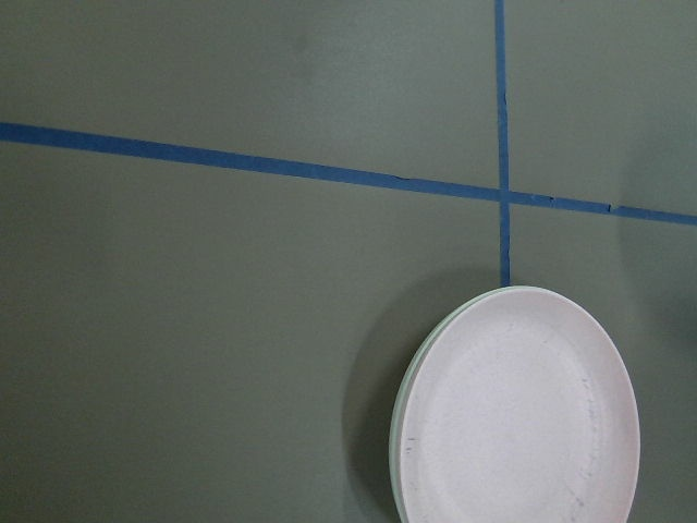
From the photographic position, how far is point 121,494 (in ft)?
0.911

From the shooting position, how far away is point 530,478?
360 millimetres

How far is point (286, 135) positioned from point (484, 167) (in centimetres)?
15.5

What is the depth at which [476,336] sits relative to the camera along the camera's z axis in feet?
1.136

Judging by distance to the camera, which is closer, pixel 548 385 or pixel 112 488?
pixel 112 488

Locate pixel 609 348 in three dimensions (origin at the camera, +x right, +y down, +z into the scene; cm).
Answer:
(19.7, 6.3, 38.4)

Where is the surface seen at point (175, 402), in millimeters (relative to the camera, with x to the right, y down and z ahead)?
(-100, 80, 293)

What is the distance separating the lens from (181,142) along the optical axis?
30.9 cm

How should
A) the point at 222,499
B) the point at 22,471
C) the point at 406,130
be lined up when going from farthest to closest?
the point at 406,130 > the point at 222,499 > the point at 22,471

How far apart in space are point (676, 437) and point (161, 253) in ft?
1.444

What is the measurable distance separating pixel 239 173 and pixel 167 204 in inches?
1.88

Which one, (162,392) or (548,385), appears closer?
(162,392)

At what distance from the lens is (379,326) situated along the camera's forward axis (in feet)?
1.126

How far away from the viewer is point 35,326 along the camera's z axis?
271mm

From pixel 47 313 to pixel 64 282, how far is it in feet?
0.060

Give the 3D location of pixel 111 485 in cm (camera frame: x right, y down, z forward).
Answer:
(-13.0, 12.1, 27.6)

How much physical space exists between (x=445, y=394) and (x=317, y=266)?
4.81 inches

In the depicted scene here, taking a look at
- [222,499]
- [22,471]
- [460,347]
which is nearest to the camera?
[22,471]

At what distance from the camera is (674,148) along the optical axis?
1.543 feet

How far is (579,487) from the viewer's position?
0.373 metres

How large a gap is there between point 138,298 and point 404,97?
0.229 metres

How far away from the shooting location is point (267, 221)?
1.061 ft

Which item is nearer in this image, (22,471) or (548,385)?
(22,471)
